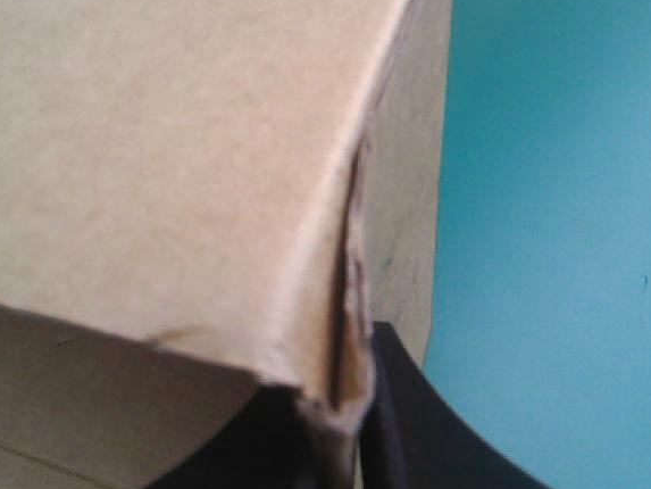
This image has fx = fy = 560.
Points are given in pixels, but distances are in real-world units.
Q: What's the as-the-crow-flies distance from point x=648, y=213 to point x=602, y=425? Reply in plain English.
A: Approximately 4.0 in.
Q: point x=648, y=213 further than 4 in from cam
A: yep
Q: What distance is point x=639, y=10 from the camera at? Reply in plain English.
A: 12.7 in from the camera.
Q: quick q: point x=511, y=336 farther from cam than point x=541, y=130?
A: nope
